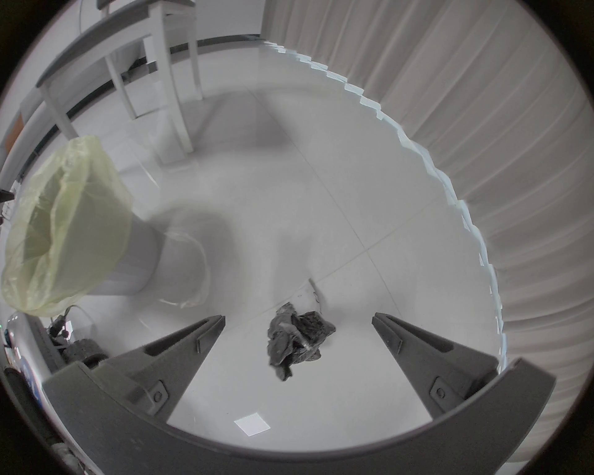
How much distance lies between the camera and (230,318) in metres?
0.29

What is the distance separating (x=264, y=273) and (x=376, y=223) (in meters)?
0.34

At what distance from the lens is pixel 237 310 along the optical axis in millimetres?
299

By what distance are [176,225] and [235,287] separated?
0.21 m

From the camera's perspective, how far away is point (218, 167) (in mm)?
401

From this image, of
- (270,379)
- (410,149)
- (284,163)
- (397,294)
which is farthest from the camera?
(410,149)

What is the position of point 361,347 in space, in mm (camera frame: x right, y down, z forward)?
(151, 256, 316)

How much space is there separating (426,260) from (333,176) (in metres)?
0.41

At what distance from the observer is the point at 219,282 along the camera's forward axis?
0.31 m

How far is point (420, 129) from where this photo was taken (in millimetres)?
588

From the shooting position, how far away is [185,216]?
339mm

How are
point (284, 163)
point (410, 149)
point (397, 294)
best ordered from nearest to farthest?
point (397, 294), point (284, 163), point (410, 149)

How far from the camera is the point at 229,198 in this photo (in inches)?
14.78

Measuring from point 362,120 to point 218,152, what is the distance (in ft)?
2.26

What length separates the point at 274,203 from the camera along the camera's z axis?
39.4 cm

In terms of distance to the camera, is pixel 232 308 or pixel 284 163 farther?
pixel 284 163

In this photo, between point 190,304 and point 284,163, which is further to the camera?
point 284,163

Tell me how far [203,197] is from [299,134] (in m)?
0.39

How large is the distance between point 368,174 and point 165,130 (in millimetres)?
760

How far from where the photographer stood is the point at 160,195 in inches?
13.42

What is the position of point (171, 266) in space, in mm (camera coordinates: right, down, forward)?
(-279, 63, 297)

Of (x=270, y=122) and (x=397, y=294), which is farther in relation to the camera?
(x=270, y=122)

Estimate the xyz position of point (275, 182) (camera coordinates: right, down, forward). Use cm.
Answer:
(-5.7, -14.7, 41.6)
